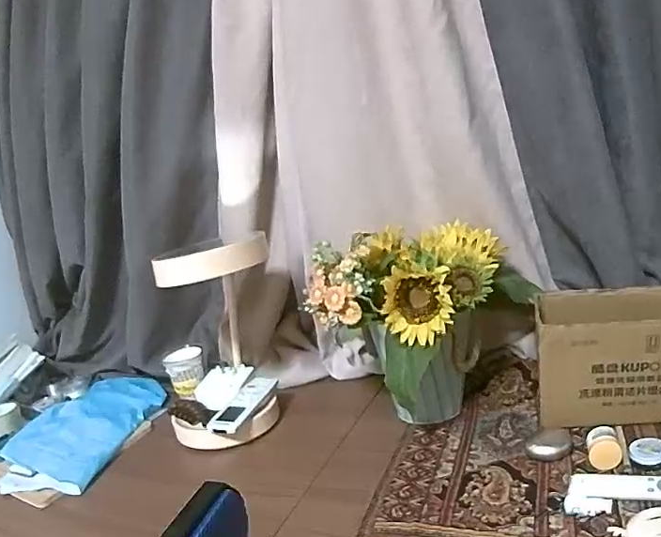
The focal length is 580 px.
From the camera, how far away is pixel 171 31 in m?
0.95

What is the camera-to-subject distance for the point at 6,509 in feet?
2.38

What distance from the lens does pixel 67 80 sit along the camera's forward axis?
1.05 metres

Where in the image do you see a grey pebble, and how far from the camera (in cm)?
[549, 445], 62.8 cm

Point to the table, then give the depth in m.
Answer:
(304, 481), 0.697 m

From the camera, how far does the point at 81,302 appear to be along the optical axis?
1.16m

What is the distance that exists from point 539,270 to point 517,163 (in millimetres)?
174

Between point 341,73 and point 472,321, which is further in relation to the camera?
point 341,73

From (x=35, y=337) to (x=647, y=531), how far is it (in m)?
1.35

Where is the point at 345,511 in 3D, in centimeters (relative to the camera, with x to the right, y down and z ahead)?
(0.8, 27.2, 61.5)

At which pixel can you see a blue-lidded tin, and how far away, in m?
(648,452), 0.564 m

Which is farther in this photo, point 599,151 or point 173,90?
point 173,90

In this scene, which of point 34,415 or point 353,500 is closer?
point 353,500

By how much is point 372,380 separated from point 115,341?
1.866 feet

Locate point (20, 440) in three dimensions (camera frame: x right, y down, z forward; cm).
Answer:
(-55.0, 26.7, 85.5)

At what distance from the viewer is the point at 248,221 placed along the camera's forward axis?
0.99m

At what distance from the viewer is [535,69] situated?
0.76 metres

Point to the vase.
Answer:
[428, 385]

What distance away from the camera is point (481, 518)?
21.69 inches

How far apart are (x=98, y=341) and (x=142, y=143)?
0.45 m

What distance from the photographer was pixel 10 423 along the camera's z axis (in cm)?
92.0

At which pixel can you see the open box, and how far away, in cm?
[623, 356], 63.9 cm
